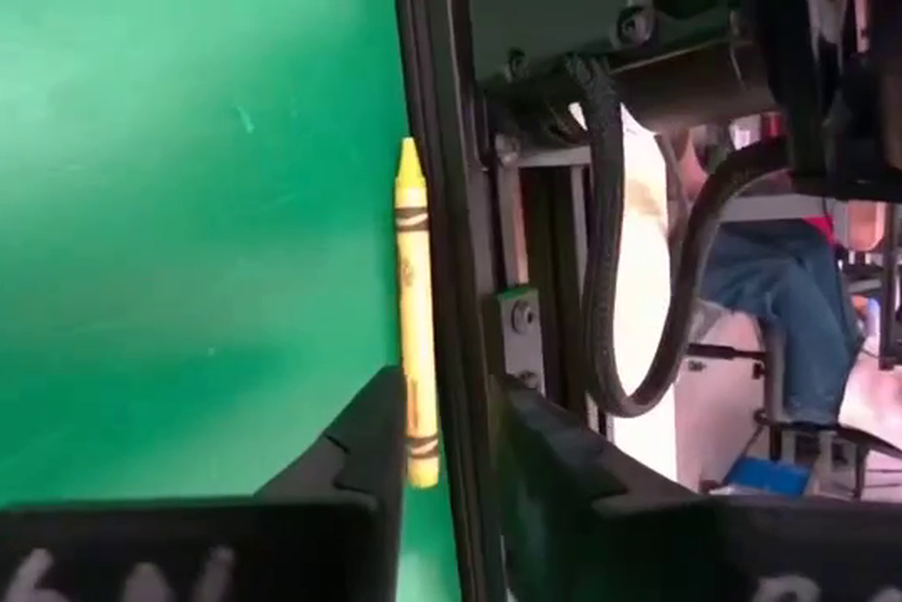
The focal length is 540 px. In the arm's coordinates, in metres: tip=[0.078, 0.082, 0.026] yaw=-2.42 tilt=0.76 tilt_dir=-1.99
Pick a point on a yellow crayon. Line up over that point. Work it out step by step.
Yellow crayon: pixel (415, 318)
Where the gripper would land: (332, 365)
Gap right in the picture ≈ 0.025 m
Gap up in the picture ≈ 0.012 m
Picture right, in the arm's axes = (cos(yaw), sin(yaw)) = (cos(-2.42), sin(-2.42)) = (-0.751, -0.661)
Picture up, in the arm's axes = (-sin(yaw), cos(yaw)) = (0.661, -0.751)
Move = gap right · picture right + gap up · picture up = 0.025 · (-0.751, -0.661) + 0.012 · (0.661, -0.751) = (-0.011, -0.026) m
Goal = tip + move = (0.078, 0.082) + (-0.011, -0.026) = (0.067, 0.056) m
Length of the move = √((-0.011)² + (-0.026)²) = 0.028 m
Lined up already (within 0.02 m)? 0.028 ≥ 0.02, so no
